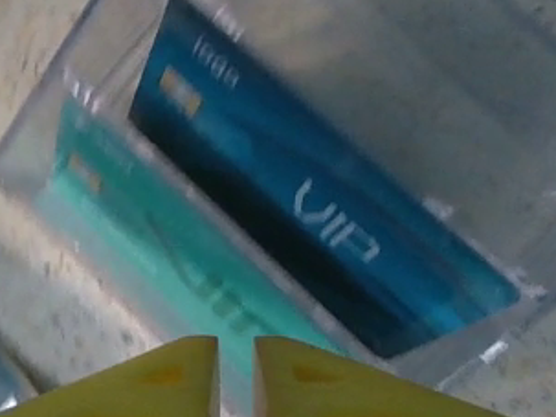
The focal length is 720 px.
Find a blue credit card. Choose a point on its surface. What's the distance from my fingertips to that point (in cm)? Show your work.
Where the fingertips would meet: at (235, 373), depth ≈ 9.3 cm
Blue credit card: at (375, 256), depth ≈ 14.4 cm
Ahead = object depth − fingertip depth = 14.4 − 9.3 = 5.1 cm
Right of the fingertips ≈ 2.9 cm
Down from the fingertips ≈ -0.5 cm
Distance = √(ahead² + right² + down²) = √(5.1² + 2.9² + (-0.5)²) = 5.9 cm
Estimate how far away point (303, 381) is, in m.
0.077
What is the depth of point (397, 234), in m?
0.137
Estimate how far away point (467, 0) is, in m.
0.177
